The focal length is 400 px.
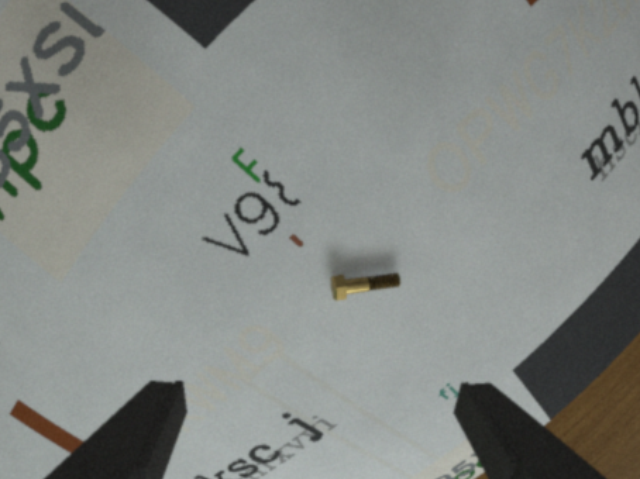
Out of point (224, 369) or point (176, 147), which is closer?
point (176, 147)

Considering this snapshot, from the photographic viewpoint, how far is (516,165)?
150mm

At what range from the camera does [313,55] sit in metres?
0.123

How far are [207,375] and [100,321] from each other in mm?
52

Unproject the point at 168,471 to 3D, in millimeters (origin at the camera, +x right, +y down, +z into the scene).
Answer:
(-82, 127, 183)

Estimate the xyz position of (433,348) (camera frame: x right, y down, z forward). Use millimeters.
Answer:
(53, 50, 177)

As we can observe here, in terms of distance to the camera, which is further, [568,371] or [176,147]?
[568,371]

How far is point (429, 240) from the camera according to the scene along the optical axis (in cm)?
15.5

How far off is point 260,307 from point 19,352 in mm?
118

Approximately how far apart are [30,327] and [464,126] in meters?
0.197

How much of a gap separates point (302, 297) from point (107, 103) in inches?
4.01

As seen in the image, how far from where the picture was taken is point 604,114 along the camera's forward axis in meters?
0.148

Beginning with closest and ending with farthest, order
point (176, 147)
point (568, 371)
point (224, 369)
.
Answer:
1. point (176, 147)
2. point (224, 369)
3. point (568, 371)

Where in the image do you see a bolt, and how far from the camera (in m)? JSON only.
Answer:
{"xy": [361, 285], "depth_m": 0.149}

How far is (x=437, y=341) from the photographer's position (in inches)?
6.92

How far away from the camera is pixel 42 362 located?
0.146m

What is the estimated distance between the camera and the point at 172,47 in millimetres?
114

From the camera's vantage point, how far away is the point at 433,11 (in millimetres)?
123
